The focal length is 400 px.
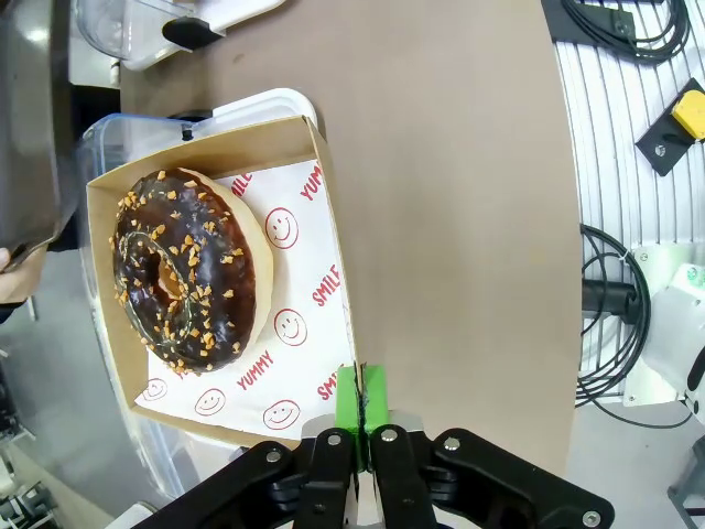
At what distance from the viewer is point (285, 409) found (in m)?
0.187

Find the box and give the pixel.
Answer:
(332, 277)

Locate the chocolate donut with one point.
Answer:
(182, 270)

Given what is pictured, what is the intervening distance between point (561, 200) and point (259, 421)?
0.330 metres

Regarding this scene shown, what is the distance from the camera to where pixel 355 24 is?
379 mm

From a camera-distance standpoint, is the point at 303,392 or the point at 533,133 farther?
the point at 533,133

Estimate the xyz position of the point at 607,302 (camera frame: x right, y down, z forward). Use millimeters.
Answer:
(331, 42, 443)

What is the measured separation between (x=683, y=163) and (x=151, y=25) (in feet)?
2.560

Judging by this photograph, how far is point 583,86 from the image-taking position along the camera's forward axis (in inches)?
16.94

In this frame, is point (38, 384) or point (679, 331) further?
point (38, 384)

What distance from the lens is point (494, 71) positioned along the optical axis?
0.344 m

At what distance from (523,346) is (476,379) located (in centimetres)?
6.4

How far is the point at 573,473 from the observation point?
50.14 inches

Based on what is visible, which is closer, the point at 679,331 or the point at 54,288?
the point at 679,331

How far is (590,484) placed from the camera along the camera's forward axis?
125.2cm

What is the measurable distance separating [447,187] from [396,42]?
16.4 centimetres

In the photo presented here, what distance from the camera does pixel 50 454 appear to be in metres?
2.773

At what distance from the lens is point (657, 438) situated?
113.1 centimetres

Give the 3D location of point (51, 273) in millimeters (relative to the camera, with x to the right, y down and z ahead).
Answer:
(-1957, 23, 2081)
